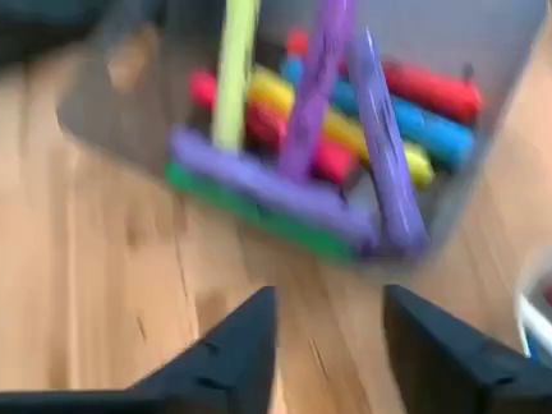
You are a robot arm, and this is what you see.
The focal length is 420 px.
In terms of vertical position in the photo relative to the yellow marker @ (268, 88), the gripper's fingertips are further down.
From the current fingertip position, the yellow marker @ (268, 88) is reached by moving 25mm to the left, 49mm up and 147mm forward.
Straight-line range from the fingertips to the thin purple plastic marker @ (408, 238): 78mm.
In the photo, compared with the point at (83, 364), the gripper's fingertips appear higher.
